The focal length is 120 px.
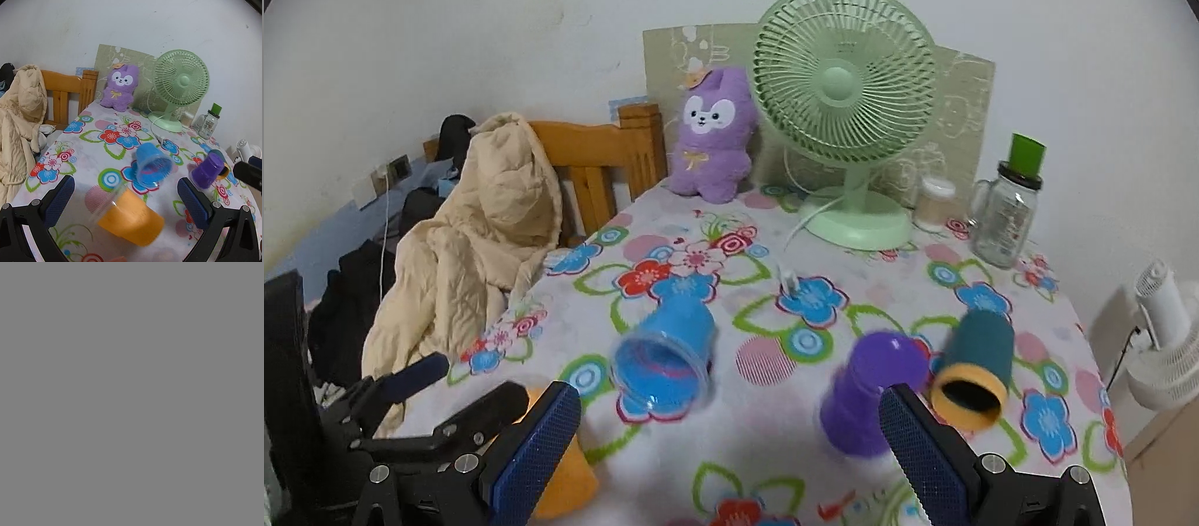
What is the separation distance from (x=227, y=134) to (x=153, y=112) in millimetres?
618

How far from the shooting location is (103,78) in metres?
0.568

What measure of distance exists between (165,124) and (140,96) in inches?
8.07

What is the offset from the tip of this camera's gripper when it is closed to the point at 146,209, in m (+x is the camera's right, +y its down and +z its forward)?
(0.027, 0.051, 0.002)

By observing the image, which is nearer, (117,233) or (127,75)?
(117,233)

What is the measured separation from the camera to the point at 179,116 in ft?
2.122

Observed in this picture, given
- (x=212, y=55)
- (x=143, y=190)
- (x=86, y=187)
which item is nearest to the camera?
(x=86, y=187)

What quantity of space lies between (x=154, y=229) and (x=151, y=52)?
2.094ft

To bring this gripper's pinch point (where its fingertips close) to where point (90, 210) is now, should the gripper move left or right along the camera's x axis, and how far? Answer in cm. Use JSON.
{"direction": "left", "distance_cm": 5.6}

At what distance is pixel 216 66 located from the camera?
505 mm

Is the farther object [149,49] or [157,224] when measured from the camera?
[149,49]

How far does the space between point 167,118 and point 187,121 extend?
134 millimetres

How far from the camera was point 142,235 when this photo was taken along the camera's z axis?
0.106 metres

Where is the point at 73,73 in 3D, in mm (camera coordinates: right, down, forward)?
(-290, -306, 545)

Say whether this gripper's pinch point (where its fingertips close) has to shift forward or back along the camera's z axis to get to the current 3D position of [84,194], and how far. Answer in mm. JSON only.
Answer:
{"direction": "forward", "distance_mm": 51}

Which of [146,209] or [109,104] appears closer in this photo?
[146,209]

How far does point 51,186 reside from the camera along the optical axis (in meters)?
0.167

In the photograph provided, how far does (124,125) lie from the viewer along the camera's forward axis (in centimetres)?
43.2

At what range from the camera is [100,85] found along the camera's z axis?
23.05 inches

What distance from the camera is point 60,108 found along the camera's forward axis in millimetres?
598

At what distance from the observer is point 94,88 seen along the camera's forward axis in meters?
0.554

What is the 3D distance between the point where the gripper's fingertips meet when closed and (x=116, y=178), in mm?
115

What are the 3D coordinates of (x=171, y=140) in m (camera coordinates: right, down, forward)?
(0.148, 0.031, 0.438)

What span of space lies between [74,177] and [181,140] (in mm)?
402

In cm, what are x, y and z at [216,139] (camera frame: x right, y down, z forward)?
(61.0, 4.6, 72.5)

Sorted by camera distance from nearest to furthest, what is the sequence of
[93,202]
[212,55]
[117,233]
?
1. [117,233]
2. [93,202]
3. [212,55]

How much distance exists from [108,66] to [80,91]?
0.185m
